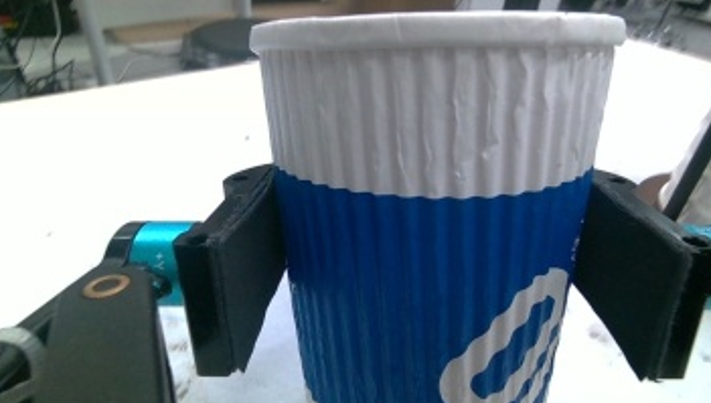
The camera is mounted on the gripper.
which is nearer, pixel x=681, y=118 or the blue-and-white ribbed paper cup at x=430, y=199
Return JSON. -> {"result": "blue-and-white ribbed paper cup at x=430, y=199"}
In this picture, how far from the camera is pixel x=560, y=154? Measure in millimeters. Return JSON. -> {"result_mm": 67}
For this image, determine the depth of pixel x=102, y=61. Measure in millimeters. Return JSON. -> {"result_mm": 1540}
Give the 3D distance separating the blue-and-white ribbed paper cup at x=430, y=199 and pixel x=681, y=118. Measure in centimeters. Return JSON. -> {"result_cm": 37.1}
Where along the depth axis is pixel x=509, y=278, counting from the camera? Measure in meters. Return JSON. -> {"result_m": 0.071}
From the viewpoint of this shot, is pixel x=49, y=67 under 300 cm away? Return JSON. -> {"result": true}
